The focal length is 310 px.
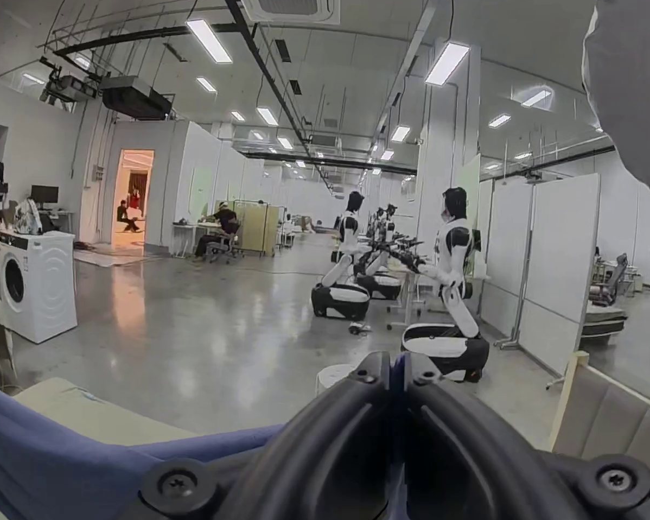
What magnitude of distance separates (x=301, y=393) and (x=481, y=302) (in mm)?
2923

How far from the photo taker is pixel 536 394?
1893mm

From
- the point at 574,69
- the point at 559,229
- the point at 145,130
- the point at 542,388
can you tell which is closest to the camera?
the point at 542,388

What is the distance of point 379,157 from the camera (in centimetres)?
797.8

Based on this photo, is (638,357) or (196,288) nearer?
(638,357)

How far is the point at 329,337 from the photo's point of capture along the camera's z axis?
10.575 ft

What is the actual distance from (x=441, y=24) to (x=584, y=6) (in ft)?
9.108

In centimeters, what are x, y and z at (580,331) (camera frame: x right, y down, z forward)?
(200.6, 65.2, 186.6)

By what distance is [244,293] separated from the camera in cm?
465.0

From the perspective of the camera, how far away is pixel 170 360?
231.6 centimetres

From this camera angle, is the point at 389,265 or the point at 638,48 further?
the point at 389,265

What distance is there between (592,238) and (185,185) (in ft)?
25.013

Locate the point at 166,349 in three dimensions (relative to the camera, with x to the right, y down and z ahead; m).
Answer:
(-1.424, 0.798, 2.493)

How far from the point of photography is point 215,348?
269.4 cm

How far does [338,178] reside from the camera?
317.47 inches

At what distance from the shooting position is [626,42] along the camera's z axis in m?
0.419

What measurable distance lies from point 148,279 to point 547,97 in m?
9.689

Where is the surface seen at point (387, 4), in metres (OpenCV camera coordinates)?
(0.875, -4.574, 4.202)

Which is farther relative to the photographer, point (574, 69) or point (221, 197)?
point (221, 197)

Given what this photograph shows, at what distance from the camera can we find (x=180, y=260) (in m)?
6.545

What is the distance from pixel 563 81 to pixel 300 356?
319.73 inches

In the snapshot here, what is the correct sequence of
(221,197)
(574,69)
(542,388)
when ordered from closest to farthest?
(542,388), (574,69), (221,197)

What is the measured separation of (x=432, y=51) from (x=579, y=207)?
17.369ft
